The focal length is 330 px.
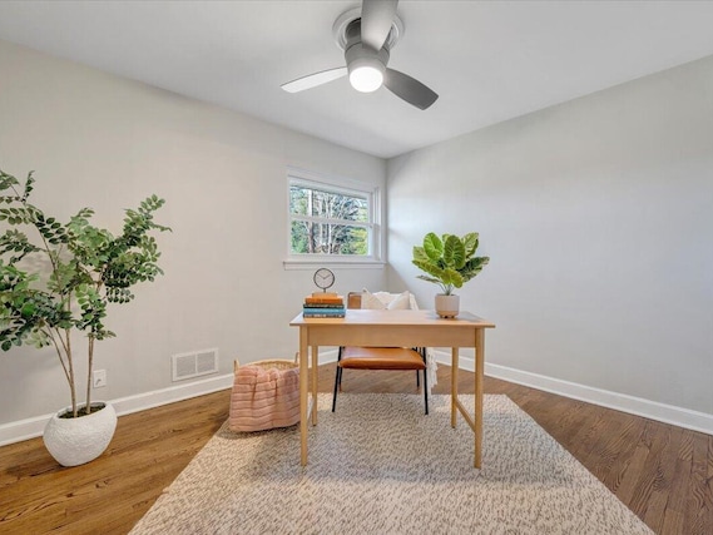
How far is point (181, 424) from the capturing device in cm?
219

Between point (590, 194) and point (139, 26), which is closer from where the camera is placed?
point (139, 26)

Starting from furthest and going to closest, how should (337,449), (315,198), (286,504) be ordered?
(315,198)
(337,449)
(286,504)

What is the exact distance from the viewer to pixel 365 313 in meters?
2.01

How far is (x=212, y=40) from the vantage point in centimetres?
197

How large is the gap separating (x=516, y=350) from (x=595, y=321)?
68 cm

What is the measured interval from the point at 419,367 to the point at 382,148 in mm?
2608

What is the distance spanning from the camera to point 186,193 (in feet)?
8.62

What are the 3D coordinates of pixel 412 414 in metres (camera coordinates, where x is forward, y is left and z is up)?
(2.30, -0.39, -1.02)

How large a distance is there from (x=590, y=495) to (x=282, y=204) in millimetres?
2958

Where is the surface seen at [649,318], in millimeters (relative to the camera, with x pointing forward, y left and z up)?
(2275, -2024, -355)

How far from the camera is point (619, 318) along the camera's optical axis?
241cm

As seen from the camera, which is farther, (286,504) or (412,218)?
(412,218)

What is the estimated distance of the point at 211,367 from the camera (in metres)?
2.74

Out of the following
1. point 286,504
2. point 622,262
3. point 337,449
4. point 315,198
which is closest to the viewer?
point 286,504

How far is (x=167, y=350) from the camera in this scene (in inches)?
99.9

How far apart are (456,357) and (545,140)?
79.5 inches

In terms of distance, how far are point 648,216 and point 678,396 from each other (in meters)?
1.21

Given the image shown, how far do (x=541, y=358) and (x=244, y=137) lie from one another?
321 cm

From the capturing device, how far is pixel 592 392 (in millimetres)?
2504

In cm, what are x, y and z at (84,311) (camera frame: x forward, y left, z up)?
(181, 147, -24)

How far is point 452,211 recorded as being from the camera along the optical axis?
11.4 ft

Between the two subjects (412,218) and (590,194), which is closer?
(590,194)
